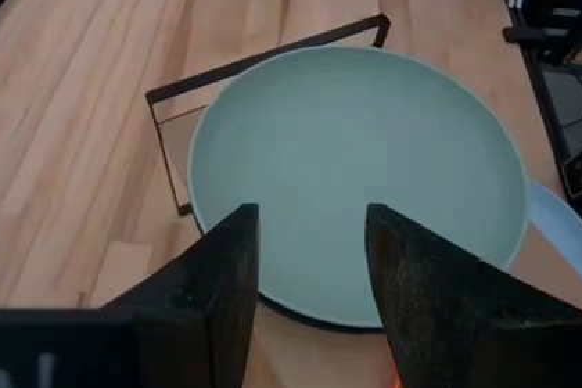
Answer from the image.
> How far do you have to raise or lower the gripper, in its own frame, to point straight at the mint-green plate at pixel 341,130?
down: 1.4in
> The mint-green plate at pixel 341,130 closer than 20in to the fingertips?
yes
